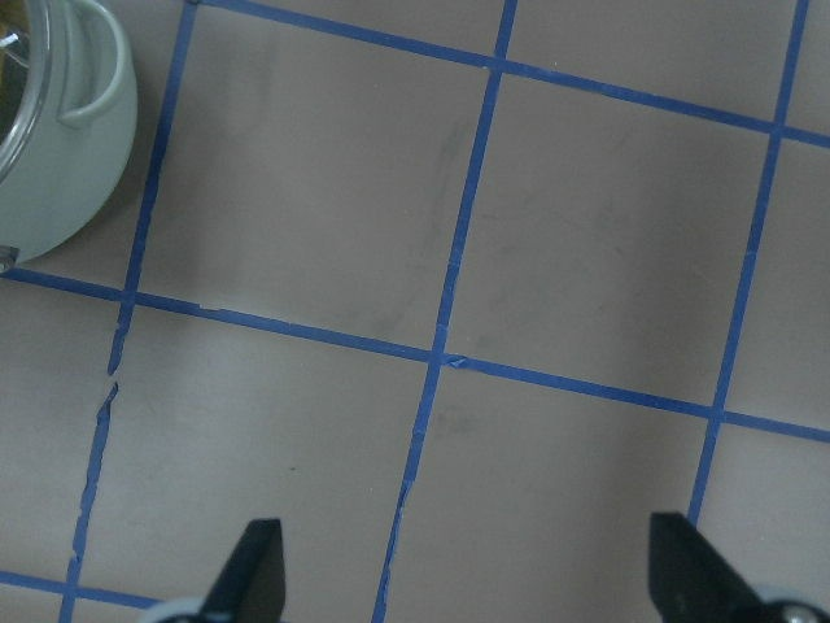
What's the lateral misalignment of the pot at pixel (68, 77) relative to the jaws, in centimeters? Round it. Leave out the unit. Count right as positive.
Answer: -21
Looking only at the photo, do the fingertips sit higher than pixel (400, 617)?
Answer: yes
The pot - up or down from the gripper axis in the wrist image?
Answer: up
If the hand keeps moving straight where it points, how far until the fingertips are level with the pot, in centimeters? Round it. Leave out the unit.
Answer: 20
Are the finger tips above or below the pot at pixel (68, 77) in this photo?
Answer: below
